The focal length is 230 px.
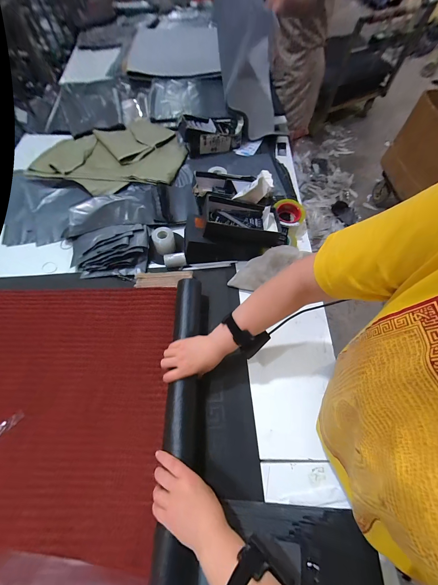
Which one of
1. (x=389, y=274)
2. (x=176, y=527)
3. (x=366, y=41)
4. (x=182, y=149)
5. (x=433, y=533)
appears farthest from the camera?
(x=366, y=41)

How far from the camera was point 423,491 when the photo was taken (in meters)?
0.188

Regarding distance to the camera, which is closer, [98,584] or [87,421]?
[98,584]

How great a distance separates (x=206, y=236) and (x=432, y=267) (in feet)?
1.670

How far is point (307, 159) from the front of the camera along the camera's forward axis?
86.69 inches

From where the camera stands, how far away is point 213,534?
334mm

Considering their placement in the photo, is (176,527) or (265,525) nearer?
(176,527)

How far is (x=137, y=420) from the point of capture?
1.726 ft

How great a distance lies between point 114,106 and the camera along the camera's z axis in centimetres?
122.2

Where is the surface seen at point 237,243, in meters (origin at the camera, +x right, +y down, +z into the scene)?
(0.053, -0.140, 0.658)

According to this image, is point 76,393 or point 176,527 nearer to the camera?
point 176,527

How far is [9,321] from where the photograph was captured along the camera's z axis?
0.622 meters

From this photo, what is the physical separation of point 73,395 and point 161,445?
0.807ft

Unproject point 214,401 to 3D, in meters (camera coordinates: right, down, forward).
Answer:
(-0.012, 0.253, 0.533)

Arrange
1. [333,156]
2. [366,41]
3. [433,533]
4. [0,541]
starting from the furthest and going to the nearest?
[333,156]
[366,41]
[0,541]
[433,533]

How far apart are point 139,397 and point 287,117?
1511 mm

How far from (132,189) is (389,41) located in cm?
184.5

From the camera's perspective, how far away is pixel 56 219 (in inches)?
32.04

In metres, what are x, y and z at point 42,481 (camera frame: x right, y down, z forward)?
(-0.360, 0.384, 0.466)

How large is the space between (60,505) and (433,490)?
0.604 metres

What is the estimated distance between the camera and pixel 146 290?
0.657 m

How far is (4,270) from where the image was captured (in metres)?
0.729

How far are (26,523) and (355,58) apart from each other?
94.49 inches
